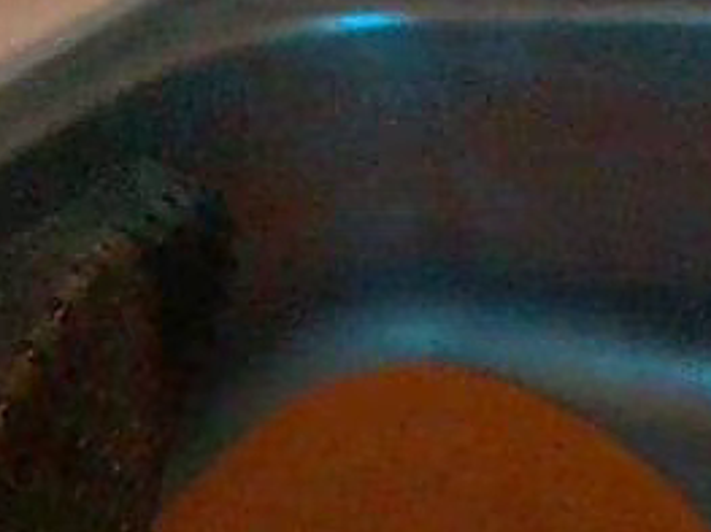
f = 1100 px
The distance between the lens and pixel (x=420, y=263) is 47.1 centimeters.
Of pixel (x=493, y=298) and pixel (x=660, y=484), the one farther from the camera is pixel (x=493, y=298).
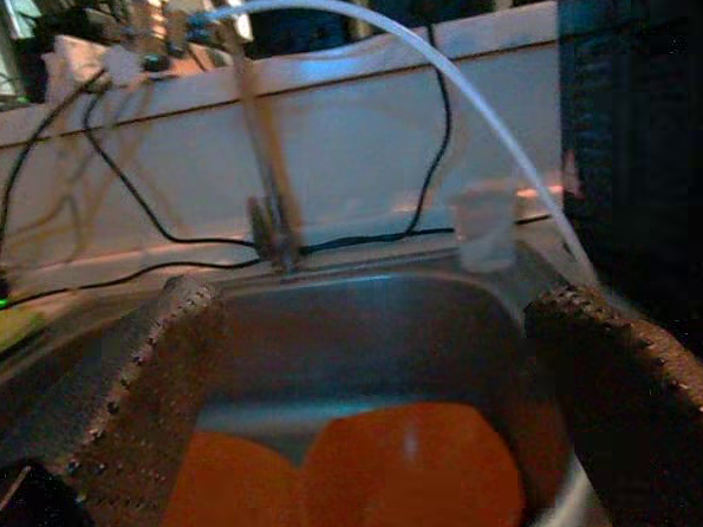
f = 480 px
The distance between the lens and pixel (x=136, y=422) is 6.5 centimeters.
Of pixel (x=448, y=247) and the white hose at (x=454, y=72), the one farther from the camera is pixel (x=448, y=247).
